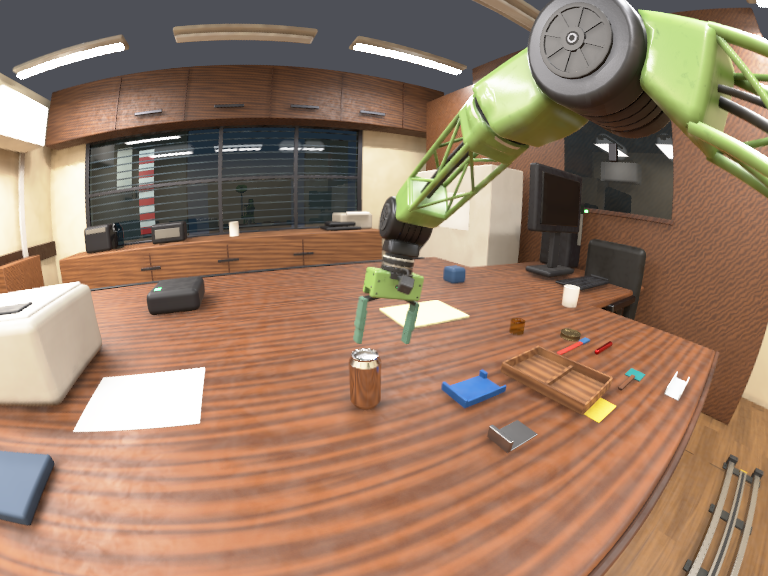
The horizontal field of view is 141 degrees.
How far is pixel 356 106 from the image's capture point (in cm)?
358.1

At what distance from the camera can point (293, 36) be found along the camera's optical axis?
87.03 inches

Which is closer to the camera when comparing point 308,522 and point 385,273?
point 308,522

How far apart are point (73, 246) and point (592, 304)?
5368 millimetres

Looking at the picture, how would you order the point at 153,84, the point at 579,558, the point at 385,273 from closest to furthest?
the point at 579,558, the point at 385,273, the point at 153,84

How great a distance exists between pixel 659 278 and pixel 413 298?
7.139 ft

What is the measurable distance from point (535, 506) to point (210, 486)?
51.3cm

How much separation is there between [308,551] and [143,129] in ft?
13.903

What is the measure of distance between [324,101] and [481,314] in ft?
11.363

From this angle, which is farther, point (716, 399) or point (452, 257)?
point (452, 257)

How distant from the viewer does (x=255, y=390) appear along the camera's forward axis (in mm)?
668

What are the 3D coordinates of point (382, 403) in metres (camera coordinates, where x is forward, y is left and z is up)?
(0.650, 0.003, -0.251)

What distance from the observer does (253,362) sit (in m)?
0.796

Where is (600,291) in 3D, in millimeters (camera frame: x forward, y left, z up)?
(1608, -1332, -22)

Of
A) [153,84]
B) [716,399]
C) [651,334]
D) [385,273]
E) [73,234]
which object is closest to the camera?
[385,273]

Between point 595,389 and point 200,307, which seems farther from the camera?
point 200,307

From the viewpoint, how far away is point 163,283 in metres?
1.205

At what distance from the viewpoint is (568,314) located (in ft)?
3.924

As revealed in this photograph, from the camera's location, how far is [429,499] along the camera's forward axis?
398 millimetres

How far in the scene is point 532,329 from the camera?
104.8 cm

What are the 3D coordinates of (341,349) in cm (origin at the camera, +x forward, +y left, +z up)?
(90.2, 12.5, -18.1)

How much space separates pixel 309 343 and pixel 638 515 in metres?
0.927

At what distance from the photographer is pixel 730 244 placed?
109.6cm
